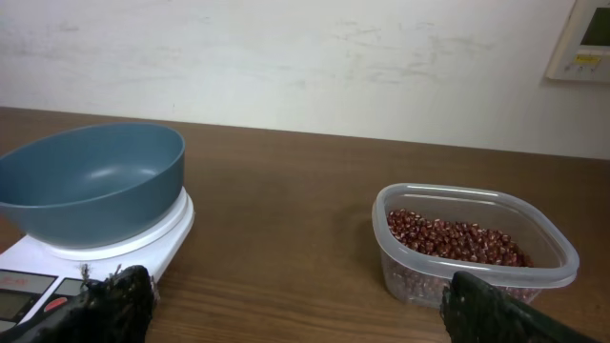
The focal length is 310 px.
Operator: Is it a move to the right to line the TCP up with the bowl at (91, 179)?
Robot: no
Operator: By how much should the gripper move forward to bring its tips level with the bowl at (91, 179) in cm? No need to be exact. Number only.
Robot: 25
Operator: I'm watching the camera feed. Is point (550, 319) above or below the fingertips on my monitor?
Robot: below
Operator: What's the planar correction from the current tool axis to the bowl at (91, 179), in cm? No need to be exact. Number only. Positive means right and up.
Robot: (-25, -9)
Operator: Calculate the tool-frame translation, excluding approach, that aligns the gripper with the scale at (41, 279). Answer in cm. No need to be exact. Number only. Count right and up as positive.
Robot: (-23, -13)
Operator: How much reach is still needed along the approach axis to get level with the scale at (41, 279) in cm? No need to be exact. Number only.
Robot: 13
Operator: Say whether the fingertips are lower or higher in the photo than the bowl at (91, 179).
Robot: lower
